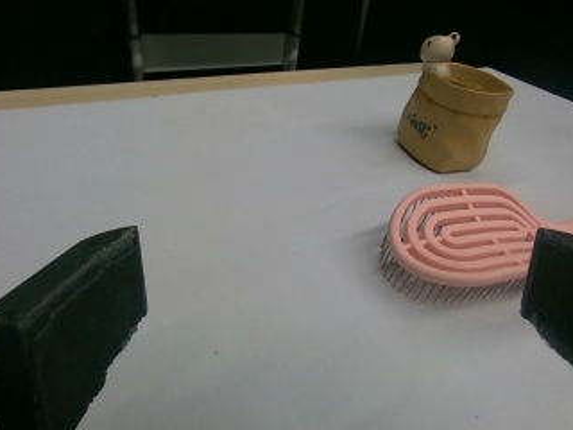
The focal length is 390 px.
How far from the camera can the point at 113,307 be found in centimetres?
7.3

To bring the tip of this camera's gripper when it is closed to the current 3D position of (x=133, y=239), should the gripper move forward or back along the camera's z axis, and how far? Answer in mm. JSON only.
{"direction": "back", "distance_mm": 32}

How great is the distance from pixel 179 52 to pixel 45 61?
1.825 feet

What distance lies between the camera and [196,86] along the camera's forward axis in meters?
0.459

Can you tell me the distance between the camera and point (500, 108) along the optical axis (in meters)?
0.312

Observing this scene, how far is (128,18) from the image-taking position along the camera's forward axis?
1441mm

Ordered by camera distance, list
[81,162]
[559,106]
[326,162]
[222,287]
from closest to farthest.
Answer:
[222,287] < [81,162] < [326,162] < [559,106]

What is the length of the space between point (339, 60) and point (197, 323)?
224.6 centimetres

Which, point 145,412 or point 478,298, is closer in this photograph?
point 145,412

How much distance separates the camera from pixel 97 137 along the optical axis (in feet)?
1.059

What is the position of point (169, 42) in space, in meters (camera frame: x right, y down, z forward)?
(-0.475, -0.701, 1.586)

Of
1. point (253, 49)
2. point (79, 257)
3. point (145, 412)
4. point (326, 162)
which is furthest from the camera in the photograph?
point (253, 49)

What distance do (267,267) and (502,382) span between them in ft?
0.446

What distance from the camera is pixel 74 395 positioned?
0.063m

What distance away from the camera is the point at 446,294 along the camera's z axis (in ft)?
0.756

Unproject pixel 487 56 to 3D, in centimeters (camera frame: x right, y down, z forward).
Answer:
(76.1, -59.8, 143.4)

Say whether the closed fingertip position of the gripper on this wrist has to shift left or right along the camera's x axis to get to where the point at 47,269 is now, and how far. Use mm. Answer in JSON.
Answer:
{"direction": "left", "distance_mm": 53}

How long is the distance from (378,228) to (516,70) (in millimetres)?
1415

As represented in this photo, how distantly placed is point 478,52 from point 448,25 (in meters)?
0.161

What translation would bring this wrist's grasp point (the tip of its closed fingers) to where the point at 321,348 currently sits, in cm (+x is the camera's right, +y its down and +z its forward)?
(0.4, 5.9, 7.9)

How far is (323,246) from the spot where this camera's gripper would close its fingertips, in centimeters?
14.0

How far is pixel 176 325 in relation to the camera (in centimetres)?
19.3

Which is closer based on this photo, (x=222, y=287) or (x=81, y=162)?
(x=222, y=287)

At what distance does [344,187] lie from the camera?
31.1 cm

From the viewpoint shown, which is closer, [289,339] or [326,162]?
[289,339]

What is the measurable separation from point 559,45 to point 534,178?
118.2 centimetres

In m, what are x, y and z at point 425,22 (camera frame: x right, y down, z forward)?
(0.558, -0.773, 1.535)
